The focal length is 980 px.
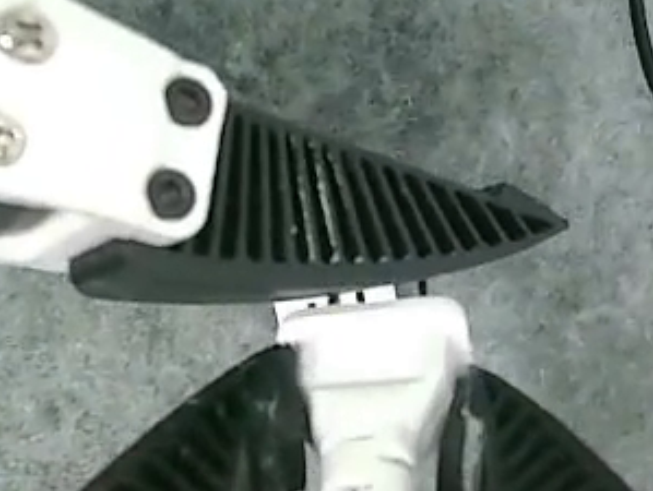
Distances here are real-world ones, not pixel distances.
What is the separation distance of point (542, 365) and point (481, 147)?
0.215ft

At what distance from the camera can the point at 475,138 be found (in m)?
0.26

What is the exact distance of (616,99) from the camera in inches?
10.16

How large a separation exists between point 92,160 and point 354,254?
3.6 centimetres

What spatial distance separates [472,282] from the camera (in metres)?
0.27

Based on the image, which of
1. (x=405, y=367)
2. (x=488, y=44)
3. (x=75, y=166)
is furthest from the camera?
(x=488, y=44)

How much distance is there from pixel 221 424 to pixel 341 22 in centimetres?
15.6

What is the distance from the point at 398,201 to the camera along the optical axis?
128mm

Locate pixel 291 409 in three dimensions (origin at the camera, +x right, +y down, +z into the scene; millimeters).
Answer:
(-4, 19, 118)

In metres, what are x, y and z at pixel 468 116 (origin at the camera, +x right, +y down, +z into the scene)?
(0.037, -0.034, 0.256)

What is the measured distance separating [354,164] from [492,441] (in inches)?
1.53

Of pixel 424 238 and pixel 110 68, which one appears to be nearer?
pixel 110 68

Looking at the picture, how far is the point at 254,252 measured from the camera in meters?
0.12

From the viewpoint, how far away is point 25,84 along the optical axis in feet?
0.31

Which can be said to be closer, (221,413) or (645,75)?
(221,413)

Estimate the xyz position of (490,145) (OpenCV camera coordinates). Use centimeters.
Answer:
(4.3, -2.7, 25.8)

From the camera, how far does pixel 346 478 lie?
0.12 m

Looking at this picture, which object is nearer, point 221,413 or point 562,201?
point 221,413

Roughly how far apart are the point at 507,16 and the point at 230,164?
0.15m

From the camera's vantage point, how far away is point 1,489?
0.27 metres

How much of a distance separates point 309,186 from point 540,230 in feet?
0.13

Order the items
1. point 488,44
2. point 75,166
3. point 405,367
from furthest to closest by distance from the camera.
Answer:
point 488,44
point 405,367
point 75,166

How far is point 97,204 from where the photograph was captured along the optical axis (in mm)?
101
